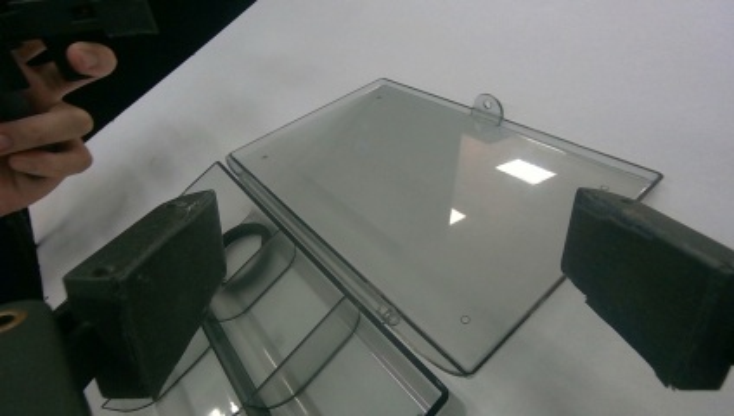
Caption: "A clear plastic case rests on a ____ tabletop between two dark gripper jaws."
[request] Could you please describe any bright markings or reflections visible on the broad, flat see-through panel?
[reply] Bright white light reflections
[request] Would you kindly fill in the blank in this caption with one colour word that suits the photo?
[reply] White
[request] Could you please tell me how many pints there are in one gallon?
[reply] Eight pints
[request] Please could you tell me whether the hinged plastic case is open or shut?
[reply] It is open
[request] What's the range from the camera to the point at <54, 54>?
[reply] 24.5 cm
